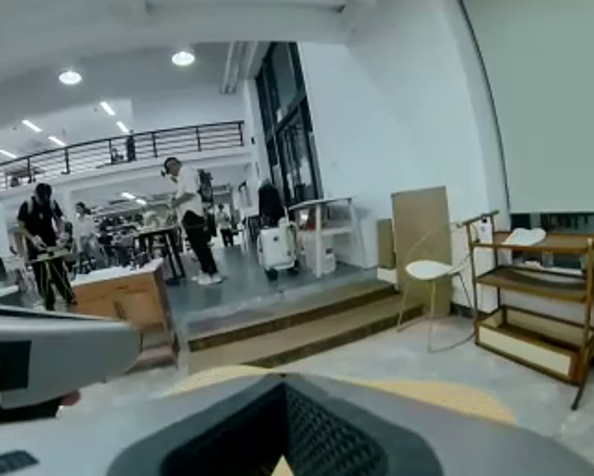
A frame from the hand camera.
The image puts the surface at (306, 343) at a depth of 1.81 m.
The estimated depth of the surface at (204, 306) from the camera is 2.31 m.
Depth-wise, the surface at (319, 113) exceeds the surface at (30, 334) by 3.42 m.
The Euclidean distance from the surface at (306, 343) to the surface at (532, 100) measures 2.11 m.
